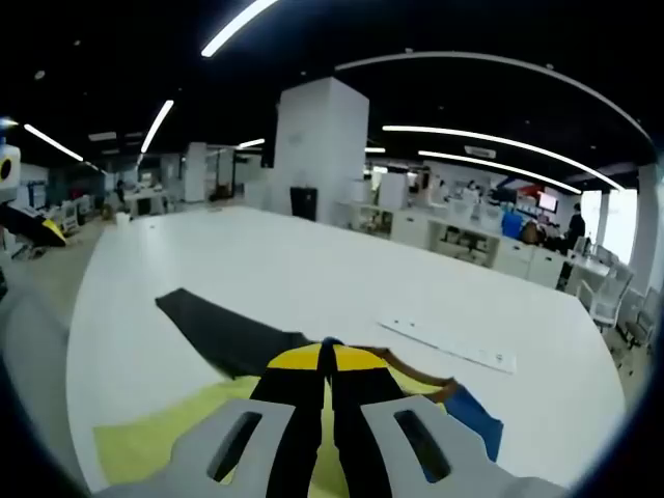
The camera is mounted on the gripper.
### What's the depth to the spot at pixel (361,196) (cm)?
257.0 cm

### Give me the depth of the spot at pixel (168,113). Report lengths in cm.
311.3 cm

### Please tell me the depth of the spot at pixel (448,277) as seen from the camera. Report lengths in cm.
63.8 cm

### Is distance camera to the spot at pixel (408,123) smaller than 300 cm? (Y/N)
N

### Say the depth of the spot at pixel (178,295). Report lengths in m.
0.412 m

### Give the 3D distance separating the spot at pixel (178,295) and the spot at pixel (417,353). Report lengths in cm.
50.5 cm

